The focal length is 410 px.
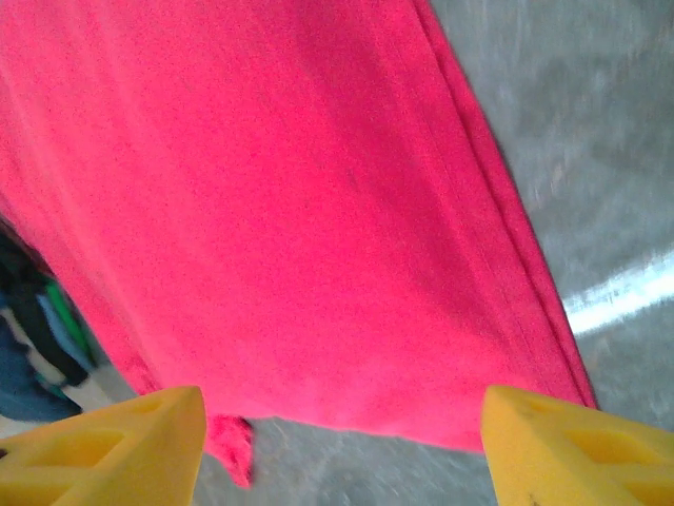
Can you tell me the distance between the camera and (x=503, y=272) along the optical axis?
0.190 metres

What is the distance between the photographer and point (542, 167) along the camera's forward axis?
16.3 centimetres

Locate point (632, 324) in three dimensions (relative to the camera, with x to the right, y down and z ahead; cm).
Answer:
(12.2, 3.1, 17.0)

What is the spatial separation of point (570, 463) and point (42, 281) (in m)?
0.639

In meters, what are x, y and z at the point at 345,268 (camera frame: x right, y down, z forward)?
(0.003, 0.010, 0.227)

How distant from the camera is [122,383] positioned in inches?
26.16

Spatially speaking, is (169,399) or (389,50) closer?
(169,399)

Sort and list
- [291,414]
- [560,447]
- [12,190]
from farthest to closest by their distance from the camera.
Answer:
[12,190] → [291,414] → [560,447]

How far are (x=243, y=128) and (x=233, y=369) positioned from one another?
0.641 feet

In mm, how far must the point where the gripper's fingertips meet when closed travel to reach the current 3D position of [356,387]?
179

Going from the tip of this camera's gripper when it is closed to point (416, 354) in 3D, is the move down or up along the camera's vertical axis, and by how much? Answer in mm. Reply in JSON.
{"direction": "down", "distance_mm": 23}

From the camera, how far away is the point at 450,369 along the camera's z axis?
8.79 inches

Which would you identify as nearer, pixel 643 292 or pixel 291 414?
pixel 643 292

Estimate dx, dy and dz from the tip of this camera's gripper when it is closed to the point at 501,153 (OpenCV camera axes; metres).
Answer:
(0.066, -0.075, 0.076)

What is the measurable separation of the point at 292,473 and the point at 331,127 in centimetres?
38.9

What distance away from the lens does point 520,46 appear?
148 millimetres

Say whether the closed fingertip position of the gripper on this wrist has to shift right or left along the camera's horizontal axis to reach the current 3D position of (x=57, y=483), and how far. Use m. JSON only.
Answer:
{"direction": "left", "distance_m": 0.040}

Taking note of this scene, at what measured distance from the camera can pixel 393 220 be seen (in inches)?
7.98

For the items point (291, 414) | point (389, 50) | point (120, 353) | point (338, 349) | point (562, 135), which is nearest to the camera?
point (562, 135)

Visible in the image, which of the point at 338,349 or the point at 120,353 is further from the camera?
the point at 120,353

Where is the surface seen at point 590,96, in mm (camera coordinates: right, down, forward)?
(88, -54, 143)

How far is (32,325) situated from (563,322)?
620 mm

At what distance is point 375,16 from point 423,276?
4.72 inches

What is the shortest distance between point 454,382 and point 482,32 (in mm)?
172

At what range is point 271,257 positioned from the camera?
0.254 m

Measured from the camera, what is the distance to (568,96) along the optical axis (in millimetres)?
147

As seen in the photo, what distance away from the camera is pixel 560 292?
0.182 meters
